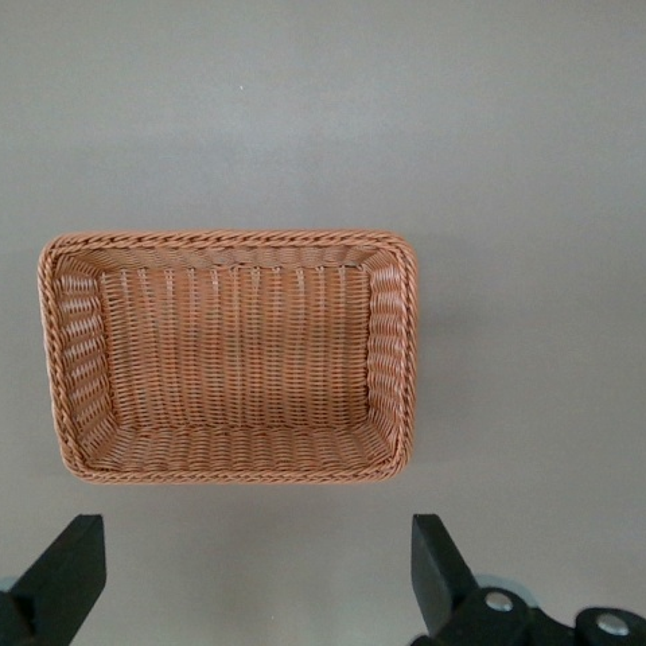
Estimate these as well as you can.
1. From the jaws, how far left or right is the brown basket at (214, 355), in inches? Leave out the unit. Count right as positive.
-2.8
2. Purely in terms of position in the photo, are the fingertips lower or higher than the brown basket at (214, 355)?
lower
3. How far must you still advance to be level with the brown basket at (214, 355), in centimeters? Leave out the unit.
38.1
